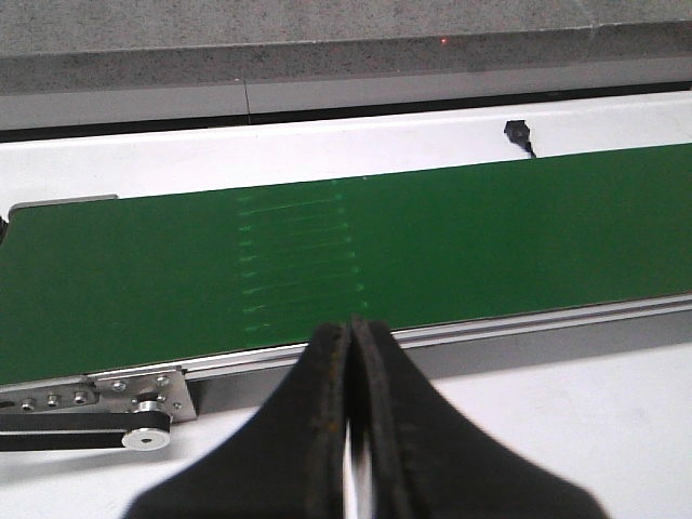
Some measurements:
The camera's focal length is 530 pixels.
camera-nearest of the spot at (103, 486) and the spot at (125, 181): the spot at (103, 486)
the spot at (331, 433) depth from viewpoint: 0.074 metres
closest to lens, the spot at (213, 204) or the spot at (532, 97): the spot at (213, 204)
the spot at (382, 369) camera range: 0.094 metres
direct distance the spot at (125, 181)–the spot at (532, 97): 0.462 metres
